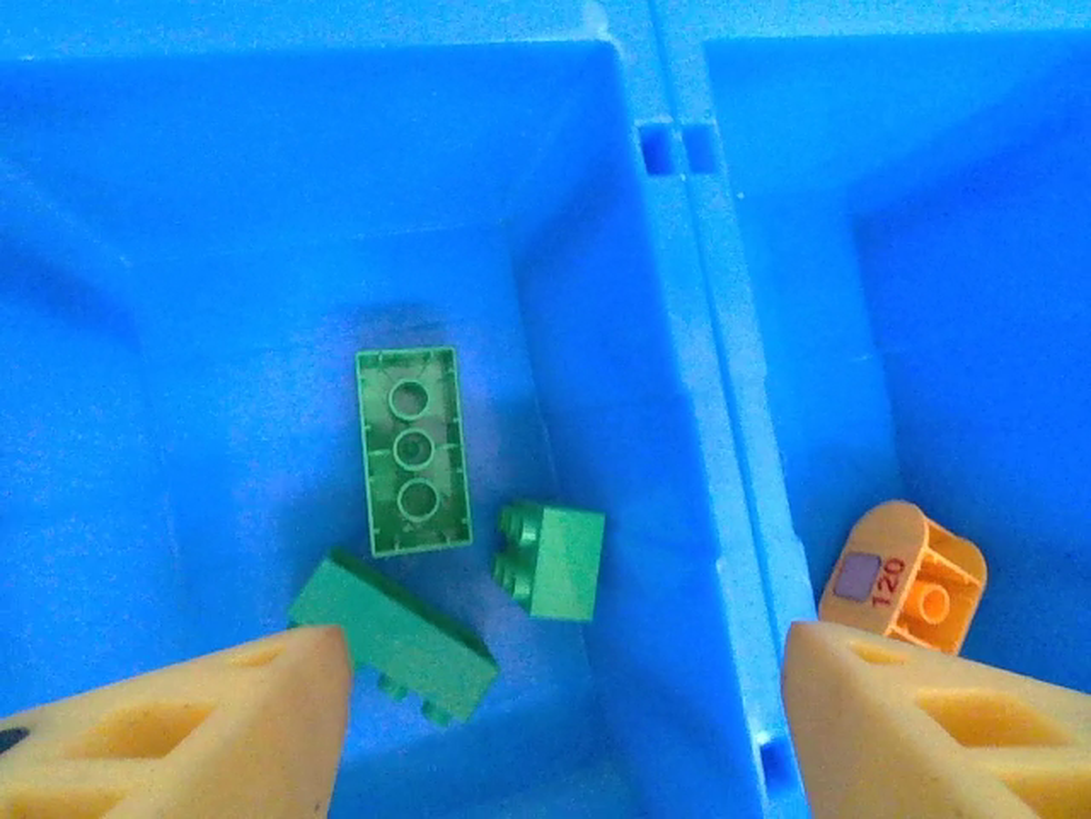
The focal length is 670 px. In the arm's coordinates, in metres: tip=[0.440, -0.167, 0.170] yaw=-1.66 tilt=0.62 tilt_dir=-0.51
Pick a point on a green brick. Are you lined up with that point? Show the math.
Green brick: pixel (548, 567)
Where the gripper would land if it went straight down: (444, 556)
Offset right in the image ≈ 0.025 m
Offset up in the image ≈ 0.000 m
Image right, in the arm's axes = (cos(yaw), sin(yaw)) = (cos(-1.66), sin(-1.66)) = (-0.089, -0.996)
Image up, in the arm's axes = (-sin(yaw), cos(yaw)) = (0.996, -0.089)
Move = offset right · image right + offset up · image up = 0.025 · (-0.089, -0.996) + 0.000 · (0.996, -0.089) = (-0.002, -0.025) m
Target = tip + move = (0.440, -0.167) + (-0.002, -0.025) = (0.438, -0.192) m
Length of the move = √((-0.002)² + (-0.025)²) = 0.025 m
Lined up (within 0.02 m)? 0.025 ≥ 0.02, so no
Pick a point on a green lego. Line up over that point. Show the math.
Green lego: pixel (421, 652)
Where the gripper would land if it went straight down: (444, 556)
Offset right in the image ≈ -0.010 m
Offset up in the image ≈ -0.025 m
Image right, in the arm's axes = (cos(yaw), sin(yaw)) = (cos(-1.66), sin(-1.66)) = (-0.089, -0.996)
Image up, in the arm's axes = (-sin(yaw), cos(yaw)) = (0.996, -0.089)
Move = offset right · image right + offset up · image up = -0.010 · (-0.089, -0.996) + (-0.025) · (0.996, -0.089) = (-0.024, 0.012) m
Target = tip + move = (0.440, -0.167) + (-0.024, 0.012) = (0.416, -0.155) m
Length of the move = √((-0.024)² + 0.012²) = 0.027 m
Already lined up (within 0.02 m)? 0.027 ≥ 0.02, so no
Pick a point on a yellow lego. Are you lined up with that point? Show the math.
Yellow lego: pixel (907, 580)
Where the gripper would land if it went straight down: (444, 556)
Offset right in the image ≈ 0.157 m
Offset up in the image ≈ -0.009 m
Image right, in the arm's axes = (cos(yaw), sin(yaw)) = (cos(-1.66), sin(-1.66)) = (-0.089, -0.996)
Image up, in the arm's axes = (-sin(yaw), cos(yaw)) = (0.996, -0.089)
Move = offset right · image right + offset up · image up = 0.157 · (-0.089, -0.996) + (-0.009) · (0.996, -0.089) = (-0.023, -0.156) m
Target = tip + move = (0.440, -0.167) + (-0.023, -0.156) = (0.417, -0.323) m
Length of the move = √((-0.023)² + (-0.156)²) = 0.158 m
Lined up (within 0.02 m)? 0.158 ≥ 0.02, so no
